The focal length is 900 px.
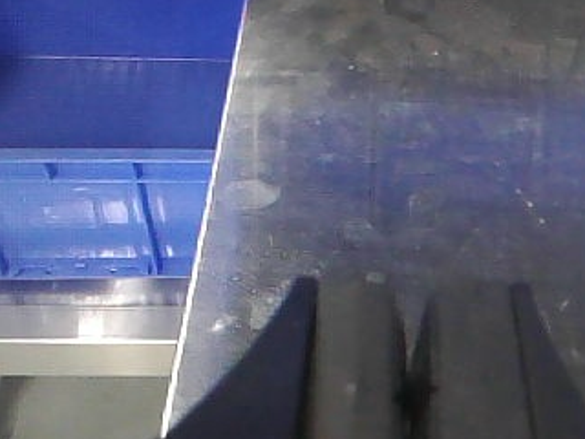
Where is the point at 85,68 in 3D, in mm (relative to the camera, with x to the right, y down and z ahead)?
(-227, -168, 1018)

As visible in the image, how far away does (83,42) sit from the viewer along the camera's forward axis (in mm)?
1015

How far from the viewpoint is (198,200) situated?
2.517 feet

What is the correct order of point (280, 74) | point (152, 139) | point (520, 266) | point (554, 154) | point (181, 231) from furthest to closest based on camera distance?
point (152, 139), point (181, 231), point (280, 74), point (554, 154), point (520, 266)

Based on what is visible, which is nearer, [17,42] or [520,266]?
[520,266]

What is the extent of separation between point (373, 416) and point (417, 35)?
376 mm

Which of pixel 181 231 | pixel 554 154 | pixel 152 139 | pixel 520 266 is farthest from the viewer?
pixel 152 139

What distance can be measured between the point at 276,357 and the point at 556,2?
1.338ft

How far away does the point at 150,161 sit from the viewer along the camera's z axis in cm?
72.3

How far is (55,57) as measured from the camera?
1.03 m

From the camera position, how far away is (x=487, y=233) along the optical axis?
1.197 ft

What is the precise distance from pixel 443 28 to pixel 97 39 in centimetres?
63.6

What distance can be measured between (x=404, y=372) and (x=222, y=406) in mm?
24

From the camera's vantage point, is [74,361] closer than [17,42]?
Yes

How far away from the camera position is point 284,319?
108 mm

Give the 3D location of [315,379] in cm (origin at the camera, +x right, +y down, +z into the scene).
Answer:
(0.2, 1.7, 9.8)

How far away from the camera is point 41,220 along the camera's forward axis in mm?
792

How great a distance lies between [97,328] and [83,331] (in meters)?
0.01

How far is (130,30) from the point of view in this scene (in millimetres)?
998

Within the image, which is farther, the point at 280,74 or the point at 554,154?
the point at 280,74

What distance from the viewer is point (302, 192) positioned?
384mm

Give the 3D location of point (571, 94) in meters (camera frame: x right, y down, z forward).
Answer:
(0.132, -0.059, 0.417)

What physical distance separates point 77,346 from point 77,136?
23.9cm
